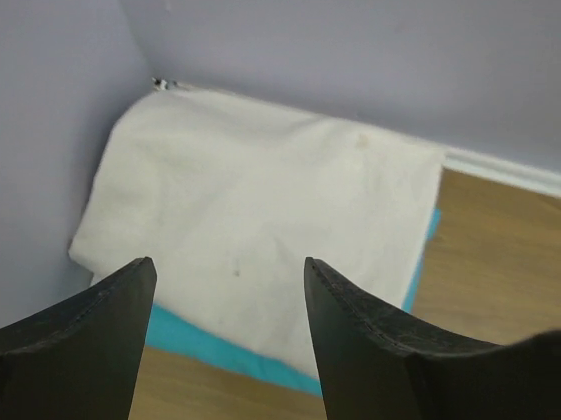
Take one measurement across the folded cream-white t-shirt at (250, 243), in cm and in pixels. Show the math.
Physical span ≈ 24.2 cm
Endpoints: (215, 365), (291, 108)
Span in the image = √((291 - 215)² + (365 - 108)²) = 268 px
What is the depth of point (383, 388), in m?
0.069
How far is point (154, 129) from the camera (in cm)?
33.3
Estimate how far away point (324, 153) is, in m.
0.342
